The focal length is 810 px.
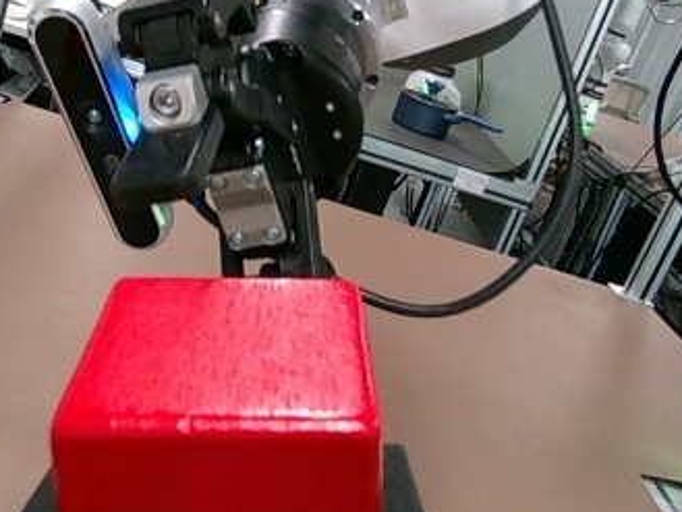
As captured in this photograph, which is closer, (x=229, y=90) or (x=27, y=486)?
(x=229, y=90)

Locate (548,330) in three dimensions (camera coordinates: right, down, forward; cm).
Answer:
(29.6, 10.5, 119.5)

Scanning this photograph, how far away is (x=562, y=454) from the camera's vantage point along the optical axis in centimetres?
86.6

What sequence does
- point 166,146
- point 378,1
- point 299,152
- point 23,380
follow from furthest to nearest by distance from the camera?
point 23,380, point 378,1, point 299,152, point 166,146

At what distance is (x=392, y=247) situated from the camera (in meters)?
1.304

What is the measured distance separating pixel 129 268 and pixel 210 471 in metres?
0.821

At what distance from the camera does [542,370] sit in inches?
41.65

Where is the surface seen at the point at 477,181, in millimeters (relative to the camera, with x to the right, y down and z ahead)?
(362, -203, 2170)

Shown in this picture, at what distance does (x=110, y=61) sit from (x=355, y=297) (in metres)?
0.214

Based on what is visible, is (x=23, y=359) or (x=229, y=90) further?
(x=23, y=359)

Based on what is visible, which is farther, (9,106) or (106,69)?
(9,106)

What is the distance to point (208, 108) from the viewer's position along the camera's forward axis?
0.292m

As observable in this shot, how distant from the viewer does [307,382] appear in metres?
0.124

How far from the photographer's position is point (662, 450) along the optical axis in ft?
3.156

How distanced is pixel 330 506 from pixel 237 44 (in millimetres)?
240

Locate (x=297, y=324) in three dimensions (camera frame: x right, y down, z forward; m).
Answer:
(-0.008, 0.011, 0.138)

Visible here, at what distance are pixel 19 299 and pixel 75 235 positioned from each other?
0.615 ft

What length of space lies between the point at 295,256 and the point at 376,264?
2.735ft

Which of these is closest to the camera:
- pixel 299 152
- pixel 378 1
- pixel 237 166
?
pixel 237 166

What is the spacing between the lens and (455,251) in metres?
1.395

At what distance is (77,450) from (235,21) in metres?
0.241

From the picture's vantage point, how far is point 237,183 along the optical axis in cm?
34.8

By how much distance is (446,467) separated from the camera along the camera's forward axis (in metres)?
0.766
